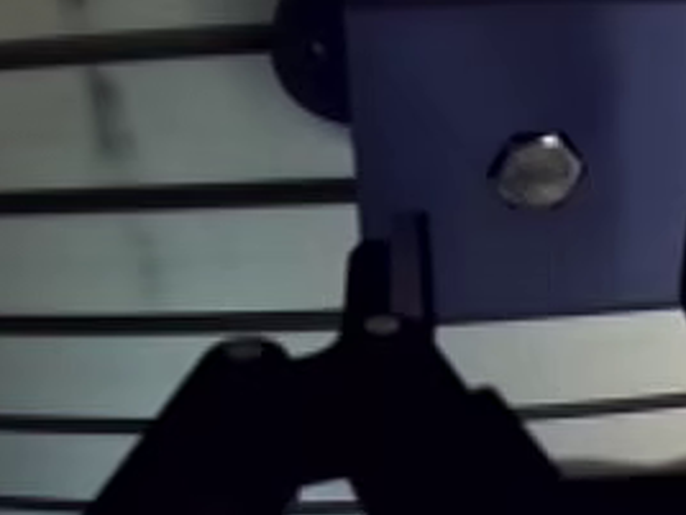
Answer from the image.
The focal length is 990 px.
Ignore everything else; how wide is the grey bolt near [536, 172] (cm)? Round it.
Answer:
About 2 cm, judging by the image.
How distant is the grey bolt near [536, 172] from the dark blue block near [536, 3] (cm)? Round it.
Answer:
Around 4 cm.
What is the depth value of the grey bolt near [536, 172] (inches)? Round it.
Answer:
Roughly 8 in from the viewpoint.
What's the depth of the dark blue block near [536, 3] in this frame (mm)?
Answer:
183 mm or so.
